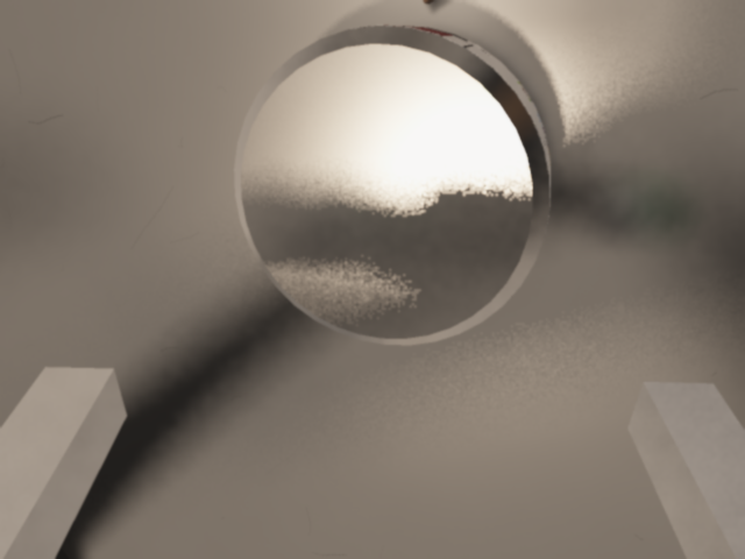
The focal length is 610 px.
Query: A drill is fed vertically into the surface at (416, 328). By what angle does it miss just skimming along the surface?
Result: 90°
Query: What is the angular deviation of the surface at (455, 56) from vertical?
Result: 45°
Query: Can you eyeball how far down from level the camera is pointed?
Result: 63°
